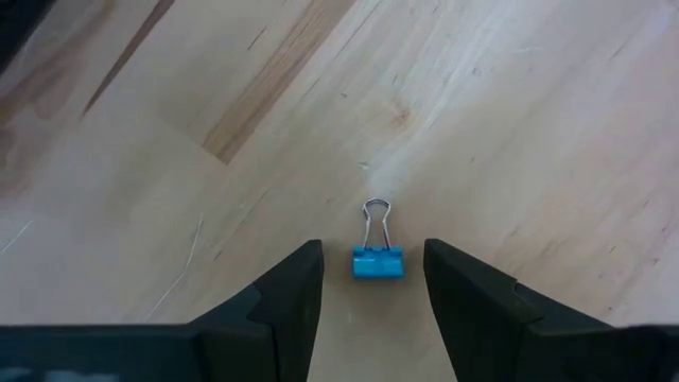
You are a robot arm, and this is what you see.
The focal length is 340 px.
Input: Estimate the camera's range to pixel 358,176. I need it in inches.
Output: 4.7 inches
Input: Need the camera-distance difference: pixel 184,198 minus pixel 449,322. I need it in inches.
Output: 1.2 inches
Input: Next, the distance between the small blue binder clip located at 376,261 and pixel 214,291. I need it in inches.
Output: 2.2 inches
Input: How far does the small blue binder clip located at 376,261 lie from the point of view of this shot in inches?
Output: 4.4 inches
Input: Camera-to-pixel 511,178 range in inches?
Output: 4.9 inches
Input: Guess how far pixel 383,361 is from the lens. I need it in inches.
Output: 4.8 inches
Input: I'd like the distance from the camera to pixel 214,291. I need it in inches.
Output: 4.6 inches
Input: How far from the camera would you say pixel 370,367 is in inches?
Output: 4.8 inches
